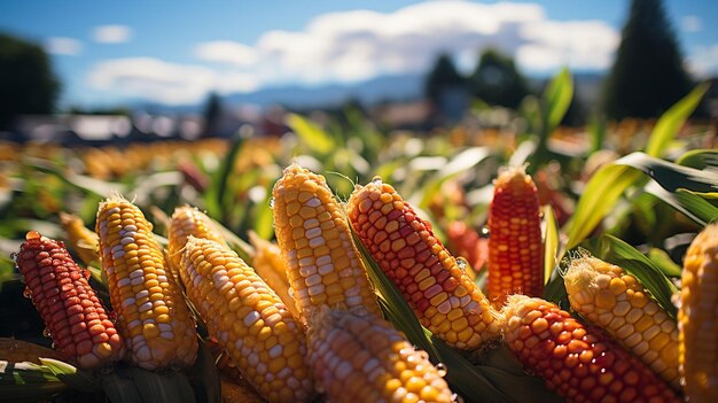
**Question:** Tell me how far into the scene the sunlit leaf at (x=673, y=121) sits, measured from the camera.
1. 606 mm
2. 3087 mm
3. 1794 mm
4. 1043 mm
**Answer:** 4

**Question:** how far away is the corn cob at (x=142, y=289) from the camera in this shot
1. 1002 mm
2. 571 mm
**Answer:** 2

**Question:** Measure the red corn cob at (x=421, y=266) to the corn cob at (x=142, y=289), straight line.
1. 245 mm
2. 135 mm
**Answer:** 1

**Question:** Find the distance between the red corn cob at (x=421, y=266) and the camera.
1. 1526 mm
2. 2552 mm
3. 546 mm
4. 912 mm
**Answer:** 3

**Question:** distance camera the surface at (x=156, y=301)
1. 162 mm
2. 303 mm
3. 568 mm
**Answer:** 3

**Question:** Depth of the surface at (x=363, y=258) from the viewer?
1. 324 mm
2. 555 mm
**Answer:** 2

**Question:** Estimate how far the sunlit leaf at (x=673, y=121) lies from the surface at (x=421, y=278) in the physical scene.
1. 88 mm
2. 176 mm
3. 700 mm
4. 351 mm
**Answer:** 3

